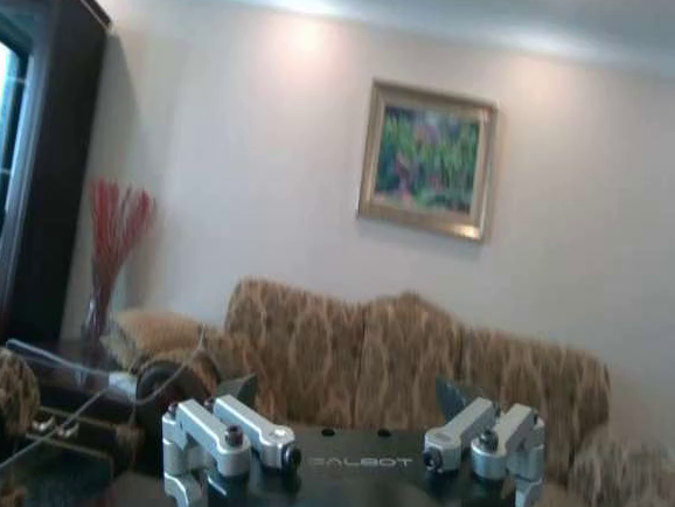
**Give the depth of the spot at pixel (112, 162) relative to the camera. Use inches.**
Close to 98.0 in.

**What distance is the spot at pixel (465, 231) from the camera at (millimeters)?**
Roughly 2352 mm.

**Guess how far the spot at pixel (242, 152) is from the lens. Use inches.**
Depth: 96.9 in.

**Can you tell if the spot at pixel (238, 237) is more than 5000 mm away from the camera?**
No.

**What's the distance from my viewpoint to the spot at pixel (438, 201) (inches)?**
Somewhere near 94.1 in.

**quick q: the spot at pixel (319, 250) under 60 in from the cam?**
No.

